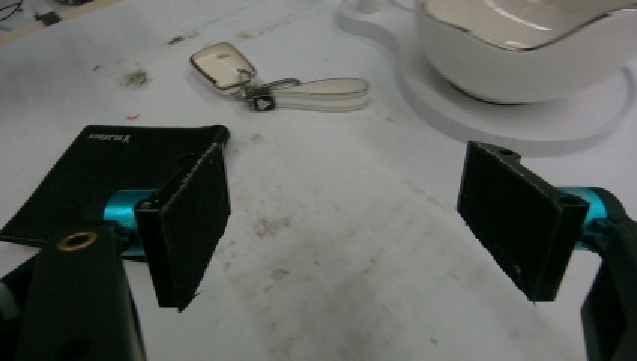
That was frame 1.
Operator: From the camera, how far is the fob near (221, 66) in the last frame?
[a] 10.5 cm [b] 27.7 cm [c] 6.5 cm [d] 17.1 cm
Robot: b
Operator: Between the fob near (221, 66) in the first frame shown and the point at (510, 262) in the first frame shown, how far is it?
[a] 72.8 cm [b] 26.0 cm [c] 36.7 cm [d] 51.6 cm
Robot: b
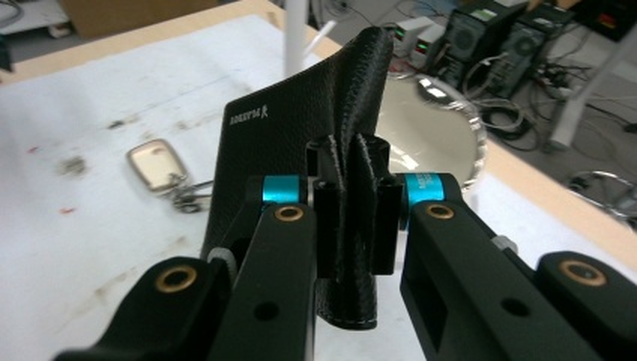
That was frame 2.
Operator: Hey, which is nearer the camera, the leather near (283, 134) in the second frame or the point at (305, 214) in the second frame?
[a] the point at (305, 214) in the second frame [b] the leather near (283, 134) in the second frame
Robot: a
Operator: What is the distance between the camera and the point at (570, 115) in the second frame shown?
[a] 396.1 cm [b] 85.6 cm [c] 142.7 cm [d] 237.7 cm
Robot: c
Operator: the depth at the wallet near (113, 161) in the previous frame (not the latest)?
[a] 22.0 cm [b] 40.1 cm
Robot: a
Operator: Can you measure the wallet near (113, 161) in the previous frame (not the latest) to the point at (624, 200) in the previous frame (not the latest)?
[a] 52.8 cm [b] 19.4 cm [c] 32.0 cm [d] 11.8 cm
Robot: c
